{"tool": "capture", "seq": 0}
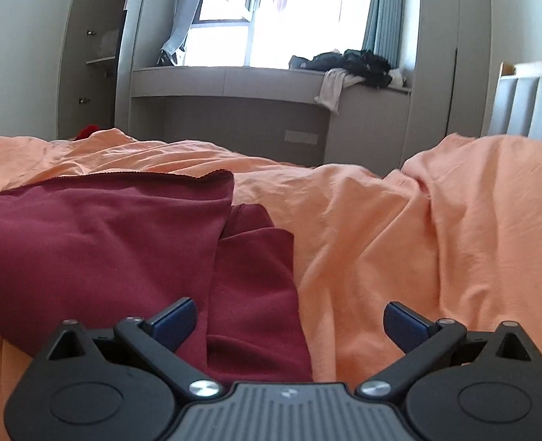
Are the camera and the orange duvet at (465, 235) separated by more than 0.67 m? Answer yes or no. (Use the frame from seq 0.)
No.
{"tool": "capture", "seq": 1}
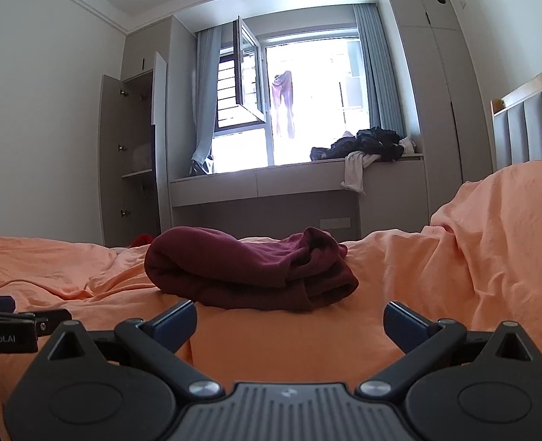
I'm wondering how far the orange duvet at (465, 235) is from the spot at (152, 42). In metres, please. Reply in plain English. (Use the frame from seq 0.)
Best guess: 2.346 m.
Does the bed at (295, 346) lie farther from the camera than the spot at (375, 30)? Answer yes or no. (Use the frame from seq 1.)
No.
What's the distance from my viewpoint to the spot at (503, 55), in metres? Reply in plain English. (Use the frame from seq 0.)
Around 1.163 m.
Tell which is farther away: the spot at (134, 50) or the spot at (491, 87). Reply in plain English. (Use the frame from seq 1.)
The spot at (134, 50) is further.
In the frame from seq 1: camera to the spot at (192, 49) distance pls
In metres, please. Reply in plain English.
2.500 m from the camera.
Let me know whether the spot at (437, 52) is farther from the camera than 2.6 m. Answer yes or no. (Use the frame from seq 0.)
No.
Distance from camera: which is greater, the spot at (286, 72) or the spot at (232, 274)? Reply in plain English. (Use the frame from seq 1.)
The spot at (286, 72) is further.
